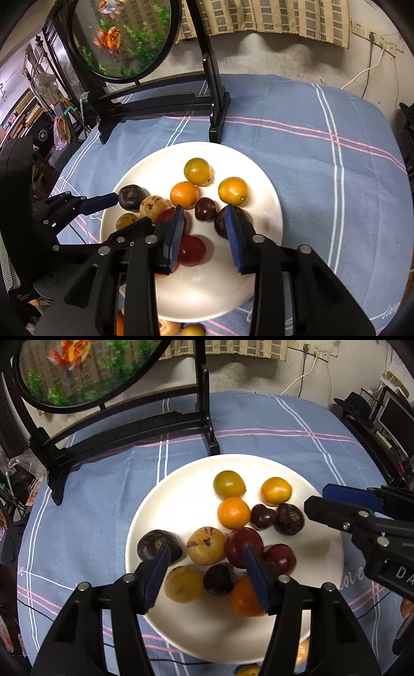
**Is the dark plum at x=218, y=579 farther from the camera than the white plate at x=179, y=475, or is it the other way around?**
white plate

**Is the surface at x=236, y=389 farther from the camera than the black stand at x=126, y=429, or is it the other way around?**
surface at x=236, y=389

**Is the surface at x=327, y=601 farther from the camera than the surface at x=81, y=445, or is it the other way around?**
surface at x=81, y=445

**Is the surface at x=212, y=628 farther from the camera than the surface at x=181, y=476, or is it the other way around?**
surface at x=181, y=476

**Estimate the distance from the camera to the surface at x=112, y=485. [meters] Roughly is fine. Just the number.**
0.24

